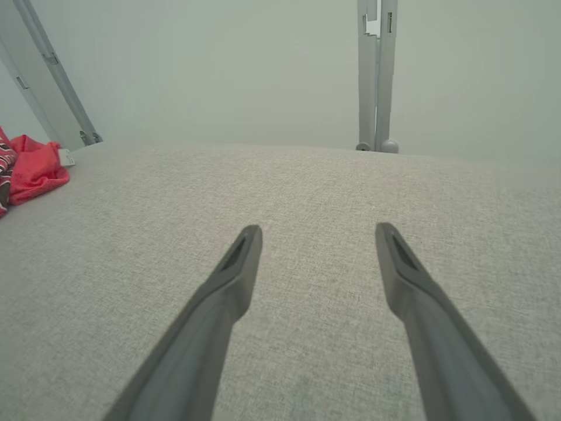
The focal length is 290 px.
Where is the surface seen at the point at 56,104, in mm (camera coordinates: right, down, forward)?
(-757, -358, 1019)

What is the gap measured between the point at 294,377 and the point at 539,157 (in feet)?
2.218

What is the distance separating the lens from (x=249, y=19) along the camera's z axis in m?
0.632

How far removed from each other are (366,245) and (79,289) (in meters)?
0.234

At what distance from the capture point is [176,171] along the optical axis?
397mm

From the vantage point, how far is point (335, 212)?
266 millimetres

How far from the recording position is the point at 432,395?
0.060 metres

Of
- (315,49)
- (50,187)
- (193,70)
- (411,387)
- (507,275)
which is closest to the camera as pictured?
(411,387)

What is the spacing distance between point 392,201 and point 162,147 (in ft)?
1.293

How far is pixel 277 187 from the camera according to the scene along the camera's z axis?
31.8cm

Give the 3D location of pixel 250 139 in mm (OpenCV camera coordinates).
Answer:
(-82, -200, 824)

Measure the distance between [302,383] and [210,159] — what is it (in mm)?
329

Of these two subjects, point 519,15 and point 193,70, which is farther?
point 193,70

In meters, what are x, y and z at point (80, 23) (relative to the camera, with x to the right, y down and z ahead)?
(-0.565, -0.532, 0.837)

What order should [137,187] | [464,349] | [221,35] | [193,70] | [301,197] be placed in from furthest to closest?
[193,70] > [221,35] > [137,187] > [301,197] > [464,349]

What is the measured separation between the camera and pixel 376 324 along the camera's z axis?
0.173 metres

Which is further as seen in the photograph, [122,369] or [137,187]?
[137,187]

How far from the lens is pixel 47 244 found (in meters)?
0.307

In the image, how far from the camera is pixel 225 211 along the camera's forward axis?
293 mm

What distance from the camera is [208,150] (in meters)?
0.452

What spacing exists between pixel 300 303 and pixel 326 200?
121 mm

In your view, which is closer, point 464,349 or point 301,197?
point 464,349

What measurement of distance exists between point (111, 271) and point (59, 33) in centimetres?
101.1
